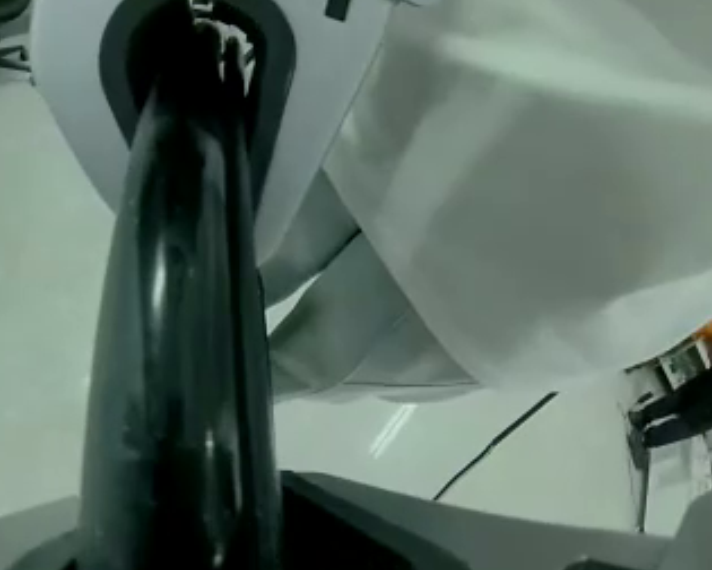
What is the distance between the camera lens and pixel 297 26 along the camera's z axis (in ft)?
0.294

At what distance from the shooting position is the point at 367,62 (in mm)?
102

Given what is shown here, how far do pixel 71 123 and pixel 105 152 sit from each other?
1.5 centimetres

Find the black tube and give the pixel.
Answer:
(175,394)

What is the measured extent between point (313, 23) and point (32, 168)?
5.207 ft

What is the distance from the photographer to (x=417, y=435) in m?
1.315

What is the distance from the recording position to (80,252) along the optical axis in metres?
0.907

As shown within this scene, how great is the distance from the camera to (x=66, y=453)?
2.010 feet

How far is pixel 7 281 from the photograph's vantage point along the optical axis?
711 millimetres

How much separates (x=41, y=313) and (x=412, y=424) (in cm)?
139.7

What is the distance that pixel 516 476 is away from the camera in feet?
4.967

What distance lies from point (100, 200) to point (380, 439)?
4.597 ft

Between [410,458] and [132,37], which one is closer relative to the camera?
[132,37]

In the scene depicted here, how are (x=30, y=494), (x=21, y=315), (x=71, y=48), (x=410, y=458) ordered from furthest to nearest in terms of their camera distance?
(x=410, y=458) > (x=21, y=315) > (x=30, y=494) > (x=71, y=48)

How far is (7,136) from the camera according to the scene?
94.4 cm

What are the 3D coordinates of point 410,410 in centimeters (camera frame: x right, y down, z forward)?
(23.2, 48.9, 136.4)

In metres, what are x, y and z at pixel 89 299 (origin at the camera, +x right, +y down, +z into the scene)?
(-0.828, 0.036, 0.853)

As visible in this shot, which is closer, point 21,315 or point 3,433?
point 3,433
